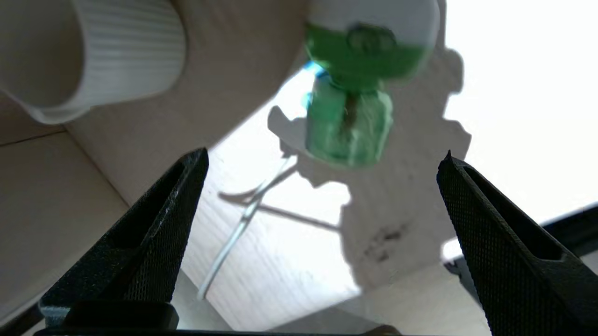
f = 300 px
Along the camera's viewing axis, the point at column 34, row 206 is 26.2 cm out.
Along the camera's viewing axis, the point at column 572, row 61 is 19.5 cm out.
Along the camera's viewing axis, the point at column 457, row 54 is 20.8 cm out.
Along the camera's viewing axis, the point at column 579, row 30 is 18.9 cm out.
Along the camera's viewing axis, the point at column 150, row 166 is 30.3 cm out.
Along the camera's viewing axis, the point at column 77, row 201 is 29.1 cm out.
